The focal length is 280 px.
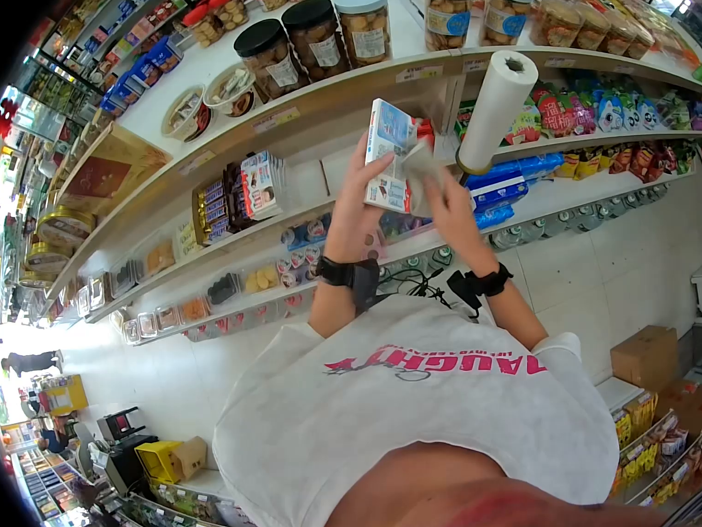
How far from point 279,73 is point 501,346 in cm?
58.5

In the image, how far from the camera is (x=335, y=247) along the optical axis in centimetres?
39.5

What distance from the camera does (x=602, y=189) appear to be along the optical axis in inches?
38.91

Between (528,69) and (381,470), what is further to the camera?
(528,69)

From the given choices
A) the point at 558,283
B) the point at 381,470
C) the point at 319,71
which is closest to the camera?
the point at 381,470

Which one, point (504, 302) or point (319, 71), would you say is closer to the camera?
point (504, 302)

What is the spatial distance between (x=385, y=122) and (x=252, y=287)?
1.02 metres

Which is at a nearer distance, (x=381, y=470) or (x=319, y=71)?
(x=381, y=470)

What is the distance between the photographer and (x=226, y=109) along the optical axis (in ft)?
1.67

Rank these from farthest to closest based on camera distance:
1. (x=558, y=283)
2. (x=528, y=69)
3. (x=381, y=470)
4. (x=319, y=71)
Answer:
(x=558, y=283) → (x=319, y=71) → (x=528, y=69) → (x=381, y=470)

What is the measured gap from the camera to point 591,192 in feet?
3.29

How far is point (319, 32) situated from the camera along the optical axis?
375 millimetres

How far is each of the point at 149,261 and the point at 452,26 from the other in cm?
119.0

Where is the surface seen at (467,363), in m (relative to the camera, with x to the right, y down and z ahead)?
(0.134, 0.117, 0.296)

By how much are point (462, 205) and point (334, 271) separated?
0.21 meters

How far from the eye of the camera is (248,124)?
1.724ft

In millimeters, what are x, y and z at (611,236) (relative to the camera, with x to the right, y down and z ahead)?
(1630, -195, 1218)

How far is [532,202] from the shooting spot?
1.05 metres

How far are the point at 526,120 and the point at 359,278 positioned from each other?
721mm

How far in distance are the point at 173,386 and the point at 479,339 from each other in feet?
8.98

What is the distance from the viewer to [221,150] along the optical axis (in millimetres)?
560

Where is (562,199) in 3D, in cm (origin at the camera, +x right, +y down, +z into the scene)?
(98.9, -32.1, 104.1)

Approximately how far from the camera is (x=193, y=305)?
1.26 metres
